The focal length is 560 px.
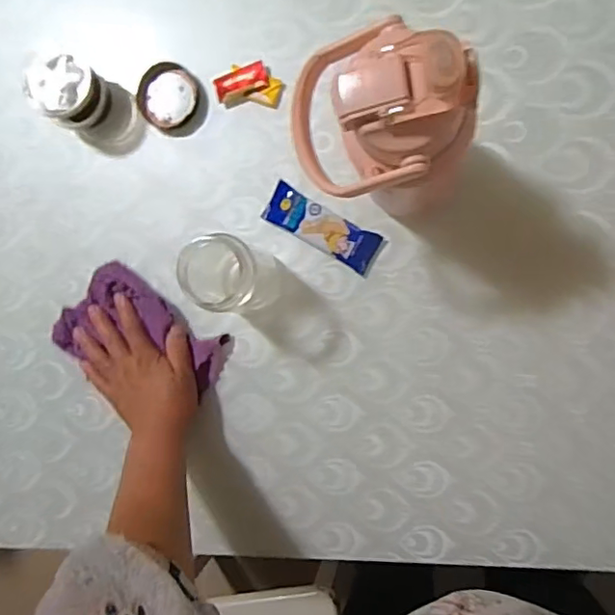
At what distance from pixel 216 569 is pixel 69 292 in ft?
2.929

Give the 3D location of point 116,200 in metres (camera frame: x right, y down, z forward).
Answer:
(-0.207, -0.114, 0.642)

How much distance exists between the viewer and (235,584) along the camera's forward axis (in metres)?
1.296

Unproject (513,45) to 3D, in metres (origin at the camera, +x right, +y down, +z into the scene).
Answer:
(0.196, -0.245, 0.540)

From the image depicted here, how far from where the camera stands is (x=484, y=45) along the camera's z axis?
0.544m

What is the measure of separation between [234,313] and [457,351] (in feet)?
0.770

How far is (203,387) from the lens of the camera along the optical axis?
60.2cm

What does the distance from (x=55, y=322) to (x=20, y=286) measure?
0.200 ft

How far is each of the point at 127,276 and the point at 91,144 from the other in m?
0.148

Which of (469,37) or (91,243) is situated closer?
(469,37)

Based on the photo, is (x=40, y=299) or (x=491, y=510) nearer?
(x=491, y=510)

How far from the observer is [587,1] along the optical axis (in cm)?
52.9

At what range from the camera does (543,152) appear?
542 mm

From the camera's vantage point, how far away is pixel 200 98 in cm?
60.6

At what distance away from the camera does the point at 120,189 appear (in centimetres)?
63.9

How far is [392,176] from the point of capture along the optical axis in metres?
0.396

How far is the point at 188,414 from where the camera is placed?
561 millimetres

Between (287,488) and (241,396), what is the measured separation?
0.109 meters

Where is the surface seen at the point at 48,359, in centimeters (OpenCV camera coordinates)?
(-28.4, 5.9, 63.7)

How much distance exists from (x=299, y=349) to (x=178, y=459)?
16.2 centimetres

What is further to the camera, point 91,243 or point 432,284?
point 91,243
